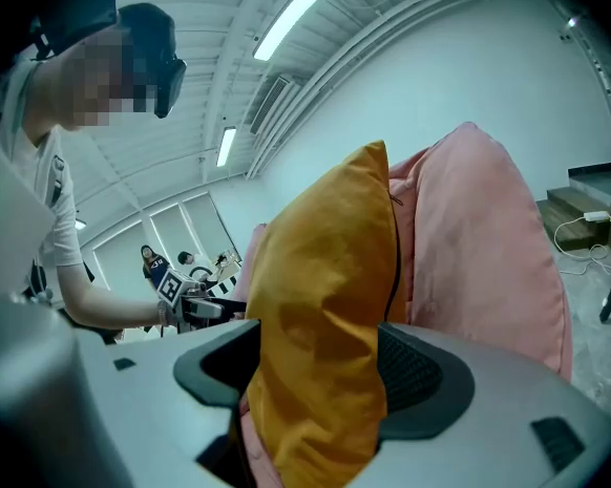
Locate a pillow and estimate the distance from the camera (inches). x=328, y=331, 4.7 inches
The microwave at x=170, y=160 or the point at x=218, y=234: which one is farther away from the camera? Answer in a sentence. I can't see the microwave here.
